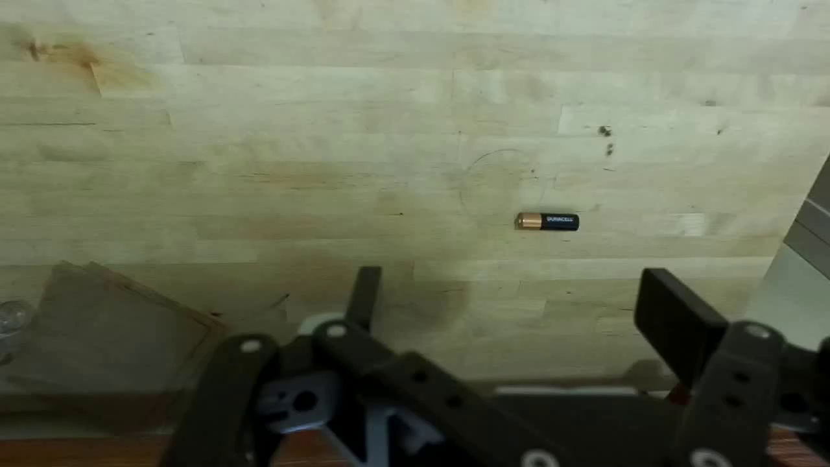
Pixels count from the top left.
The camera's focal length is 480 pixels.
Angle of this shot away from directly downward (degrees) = 33
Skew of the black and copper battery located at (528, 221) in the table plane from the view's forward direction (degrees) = 88
